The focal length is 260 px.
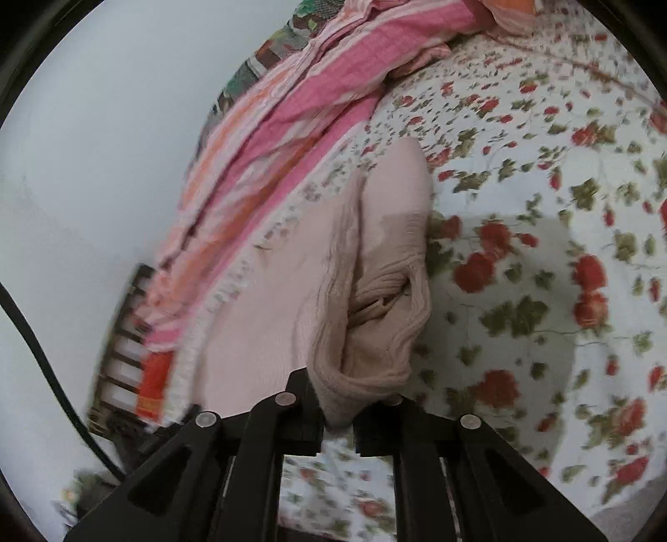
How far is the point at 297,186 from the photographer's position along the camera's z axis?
17.83 inches

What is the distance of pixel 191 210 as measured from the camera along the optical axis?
1.814 feet

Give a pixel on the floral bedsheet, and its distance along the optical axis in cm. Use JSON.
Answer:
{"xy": [542, 234], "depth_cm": 9.4}

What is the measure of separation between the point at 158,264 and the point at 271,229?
0.523m

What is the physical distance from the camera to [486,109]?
0.156 meters

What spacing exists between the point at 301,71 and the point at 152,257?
1.241 meters

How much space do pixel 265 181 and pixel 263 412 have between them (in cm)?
51.9

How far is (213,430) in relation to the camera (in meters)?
0.061

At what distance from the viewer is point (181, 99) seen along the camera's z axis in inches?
19.64

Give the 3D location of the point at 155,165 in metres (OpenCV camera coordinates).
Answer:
(-0.654, -0.423, 0.673)

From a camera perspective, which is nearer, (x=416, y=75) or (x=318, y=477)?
(x=318, y=477)

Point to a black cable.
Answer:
(38,355)

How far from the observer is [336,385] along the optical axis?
7.0 cm

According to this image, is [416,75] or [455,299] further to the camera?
[416,75]

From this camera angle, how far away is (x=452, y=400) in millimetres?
112

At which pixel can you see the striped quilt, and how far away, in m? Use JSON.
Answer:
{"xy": [292, 104], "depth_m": 0.374}

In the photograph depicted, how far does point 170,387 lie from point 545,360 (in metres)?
0.989

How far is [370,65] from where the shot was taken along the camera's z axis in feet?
1.005

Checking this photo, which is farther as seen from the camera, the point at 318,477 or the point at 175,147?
the point at 175,147

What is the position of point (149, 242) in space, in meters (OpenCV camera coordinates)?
(-0.968, -0.210, 1.041)
